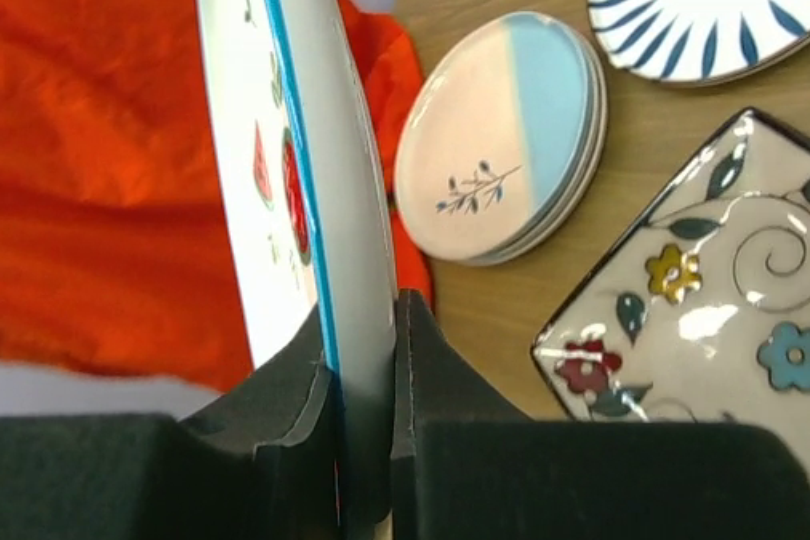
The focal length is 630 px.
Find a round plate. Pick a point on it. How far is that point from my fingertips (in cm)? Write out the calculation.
Where the fingertips would meet: pixel (375, 304), depth ≈ 14.9 cm
Round plate: pixel (501, 114), depth ≈ 50.2 cm
Ahead = object depth − fingertip depth = 50.2 − 14.9 = 35.3 cm
Right of the fingertips ≈ 8.6 cm
Down from the fingertips ≈ -10.5 cm
Distance = √(ahead² + right² + down²) = √(35.3² + 8.6² + (-10.5)²) = 37.8 cm
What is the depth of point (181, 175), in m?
0.455
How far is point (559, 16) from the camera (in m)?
0.517
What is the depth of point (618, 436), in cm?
3.3
